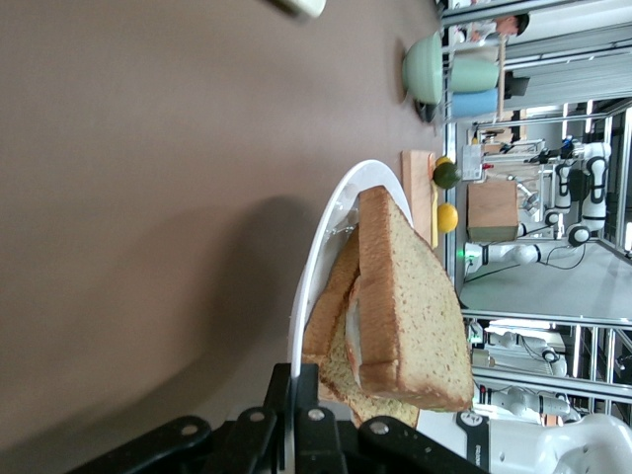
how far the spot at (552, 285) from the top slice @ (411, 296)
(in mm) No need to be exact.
2442 mm
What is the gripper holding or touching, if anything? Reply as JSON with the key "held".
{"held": "plate"}
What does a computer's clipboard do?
It temporarily stores things you copy or cut so you can paste them elsewhere.
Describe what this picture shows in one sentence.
A sideways view from a robot gripper shows slices of bread on a dish above a plain tabletop, with kitchen items and robot arms in the background.
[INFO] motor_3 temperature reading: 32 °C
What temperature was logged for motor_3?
32 °C
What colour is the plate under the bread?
White
